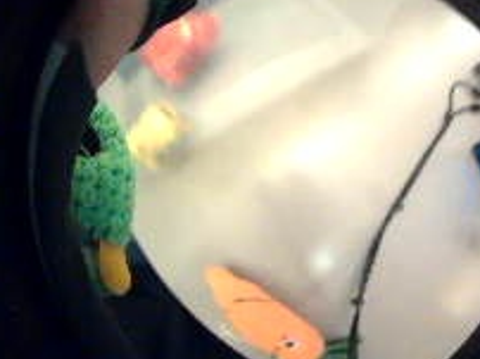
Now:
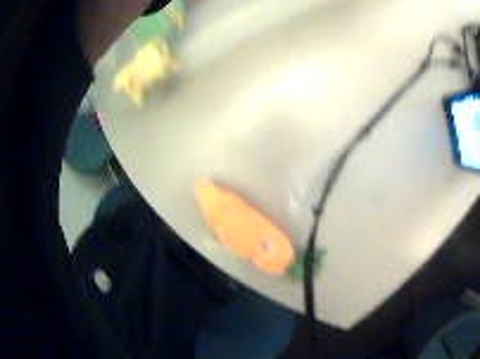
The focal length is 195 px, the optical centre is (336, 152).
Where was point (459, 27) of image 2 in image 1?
[472, 69]
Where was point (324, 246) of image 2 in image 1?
[362, 329]
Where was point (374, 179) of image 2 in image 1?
[414, 251]
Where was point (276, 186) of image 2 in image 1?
[303, 271]
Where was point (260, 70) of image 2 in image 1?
[276, 142]
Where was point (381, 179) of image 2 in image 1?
[422, 250]
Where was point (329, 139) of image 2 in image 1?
[360, 214]
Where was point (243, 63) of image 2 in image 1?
[257, 134]
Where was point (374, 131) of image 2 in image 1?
[408, 200]
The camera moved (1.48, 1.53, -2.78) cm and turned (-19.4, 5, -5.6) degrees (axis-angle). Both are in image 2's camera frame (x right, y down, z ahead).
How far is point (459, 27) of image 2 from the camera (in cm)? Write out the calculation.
Match in image 1: (472, 69)
Lens distortion: too large to triangulate
Depth ≈ 27.6 cm
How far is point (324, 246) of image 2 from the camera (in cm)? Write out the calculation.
Match in image 1: (362, 329)
Lens distortion: too large to triangulate
Depth ≈ 28.0 cm
